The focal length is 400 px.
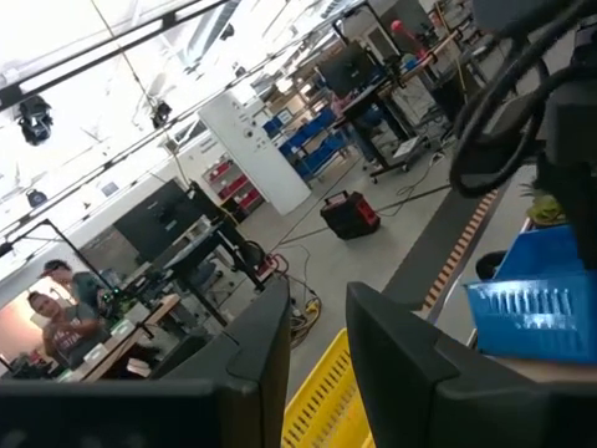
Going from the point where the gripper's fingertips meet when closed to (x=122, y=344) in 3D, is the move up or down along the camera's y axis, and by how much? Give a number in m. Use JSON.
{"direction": "down", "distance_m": 0.771}

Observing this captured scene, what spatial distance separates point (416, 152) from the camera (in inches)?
168.67

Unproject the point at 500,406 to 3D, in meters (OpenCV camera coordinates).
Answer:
(0.021, 0.019, 0.043)

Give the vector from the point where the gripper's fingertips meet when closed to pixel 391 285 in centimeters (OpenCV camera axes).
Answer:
(59.0, 37.9, 252.0)

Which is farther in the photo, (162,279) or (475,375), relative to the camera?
(162,279)

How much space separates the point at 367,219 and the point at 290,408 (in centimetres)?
325.5

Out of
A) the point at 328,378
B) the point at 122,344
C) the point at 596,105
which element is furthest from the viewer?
the point at 122,344

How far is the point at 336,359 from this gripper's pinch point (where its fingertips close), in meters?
0.30

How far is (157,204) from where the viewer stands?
10.443 ft

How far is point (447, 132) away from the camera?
13.850ft

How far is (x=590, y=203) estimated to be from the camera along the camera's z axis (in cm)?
25.5

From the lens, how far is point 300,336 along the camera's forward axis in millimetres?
2908

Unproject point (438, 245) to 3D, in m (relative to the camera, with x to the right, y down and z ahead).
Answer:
(0.901, 0.141, 2.642)

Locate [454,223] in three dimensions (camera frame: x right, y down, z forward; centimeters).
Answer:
(104.5, -0.4, 274.9)

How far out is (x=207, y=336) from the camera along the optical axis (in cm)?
266.3

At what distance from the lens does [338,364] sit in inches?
15.24

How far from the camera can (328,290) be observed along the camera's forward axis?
321.4 centimetres

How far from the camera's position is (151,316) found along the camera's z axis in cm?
265.8

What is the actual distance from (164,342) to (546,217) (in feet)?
8.98

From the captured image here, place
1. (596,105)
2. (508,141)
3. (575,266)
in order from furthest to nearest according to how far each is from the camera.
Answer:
(575,266), (508,141), (596,105)

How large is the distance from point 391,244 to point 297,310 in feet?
2.96

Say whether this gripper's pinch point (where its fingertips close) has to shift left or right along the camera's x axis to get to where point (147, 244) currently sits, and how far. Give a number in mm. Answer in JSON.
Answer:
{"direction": "left", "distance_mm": 1188}

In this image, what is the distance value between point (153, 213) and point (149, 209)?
4.1cm

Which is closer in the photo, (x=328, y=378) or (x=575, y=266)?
(x=328, y=378)

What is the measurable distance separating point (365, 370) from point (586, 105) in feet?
0.62

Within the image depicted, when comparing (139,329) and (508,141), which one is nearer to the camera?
(508,141)

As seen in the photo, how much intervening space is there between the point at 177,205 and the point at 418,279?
1951mm
